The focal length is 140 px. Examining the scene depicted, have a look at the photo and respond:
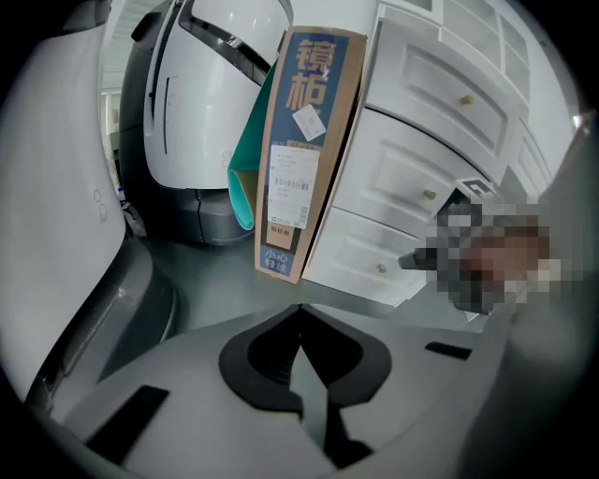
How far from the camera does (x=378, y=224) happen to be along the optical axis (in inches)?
12.25

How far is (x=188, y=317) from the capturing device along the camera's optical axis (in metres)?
0.303

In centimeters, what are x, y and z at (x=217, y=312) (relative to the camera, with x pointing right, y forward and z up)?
(-23.3, 34.3, -21.1)

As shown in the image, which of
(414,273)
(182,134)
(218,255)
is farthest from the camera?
(218,255)

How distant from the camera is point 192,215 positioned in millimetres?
397

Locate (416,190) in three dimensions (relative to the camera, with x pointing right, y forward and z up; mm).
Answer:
(252, 246, 102)

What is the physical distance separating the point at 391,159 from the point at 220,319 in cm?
56.3

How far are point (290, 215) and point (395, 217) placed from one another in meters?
0.248

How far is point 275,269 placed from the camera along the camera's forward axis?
460mm

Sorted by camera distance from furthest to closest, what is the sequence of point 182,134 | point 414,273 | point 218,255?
1. point 218,255
2. point 414,273
3. point 182,134

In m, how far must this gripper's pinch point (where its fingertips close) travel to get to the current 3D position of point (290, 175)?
0.254

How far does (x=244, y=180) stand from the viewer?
0.338 metres

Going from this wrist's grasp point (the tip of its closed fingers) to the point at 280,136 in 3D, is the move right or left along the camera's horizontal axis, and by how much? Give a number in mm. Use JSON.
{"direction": "left", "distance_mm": 46}

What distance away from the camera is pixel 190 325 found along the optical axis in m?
0.289

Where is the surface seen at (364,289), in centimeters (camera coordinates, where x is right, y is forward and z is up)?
(22.1, 44.6, -17.8)

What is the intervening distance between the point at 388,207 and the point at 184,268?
0.644 metres

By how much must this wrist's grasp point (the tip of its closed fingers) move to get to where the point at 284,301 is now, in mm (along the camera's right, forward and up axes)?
(-55, 310, -147)

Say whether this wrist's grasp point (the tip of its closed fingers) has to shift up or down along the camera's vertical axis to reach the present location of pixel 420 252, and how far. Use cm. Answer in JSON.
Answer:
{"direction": "up", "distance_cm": 3.0}

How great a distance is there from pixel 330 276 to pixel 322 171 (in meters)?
0.321

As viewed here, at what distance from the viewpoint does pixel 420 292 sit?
0.540 meters

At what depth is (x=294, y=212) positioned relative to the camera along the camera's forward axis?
330 millimetres

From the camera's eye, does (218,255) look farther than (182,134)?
Yes

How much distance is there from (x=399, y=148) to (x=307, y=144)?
0.595 ft

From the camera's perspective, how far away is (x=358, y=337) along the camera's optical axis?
0.061 metres

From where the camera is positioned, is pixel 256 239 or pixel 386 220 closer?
pixel 386 220

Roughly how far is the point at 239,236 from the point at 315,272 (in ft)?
0.960

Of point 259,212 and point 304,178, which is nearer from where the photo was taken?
point 304,178
